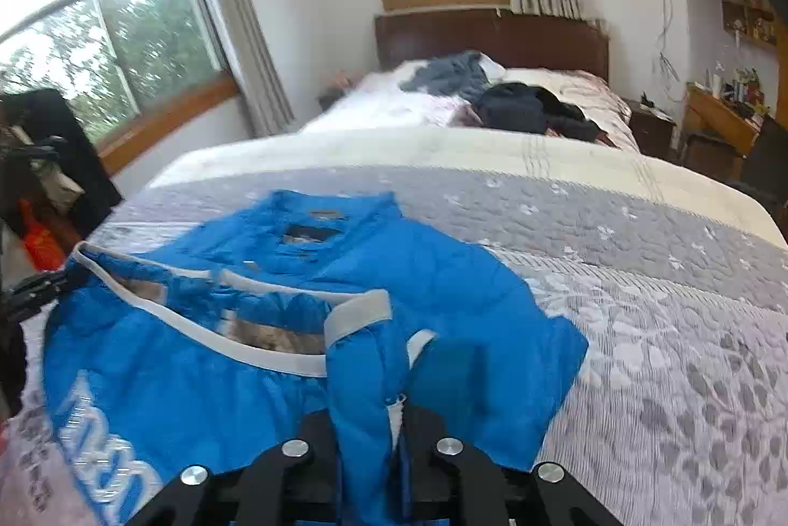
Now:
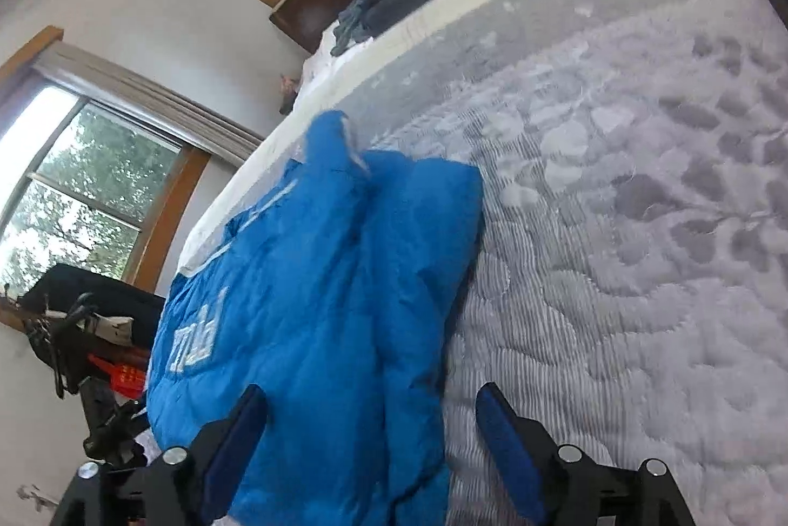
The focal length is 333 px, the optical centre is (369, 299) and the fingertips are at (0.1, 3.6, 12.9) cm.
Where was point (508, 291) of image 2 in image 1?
[564, 435]
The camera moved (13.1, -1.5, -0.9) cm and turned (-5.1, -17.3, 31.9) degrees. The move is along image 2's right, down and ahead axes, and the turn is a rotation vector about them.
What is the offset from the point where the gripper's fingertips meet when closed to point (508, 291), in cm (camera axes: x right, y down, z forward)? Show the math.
Same point in image 1: (564, 435)
Lens distortion: too large to triangulate
Depth ≈ 13.5 cm
Right of the camera ≈ 6.0 cm
Down from the camera ≈ -0.3 cm
Offset = (right, down, depth) - fingertips = (6.0, -0.3, 13.5) - (0.1, 3.6, 12.9) = (5.9, -3.9, 0.6) cm
Between the fingers? no
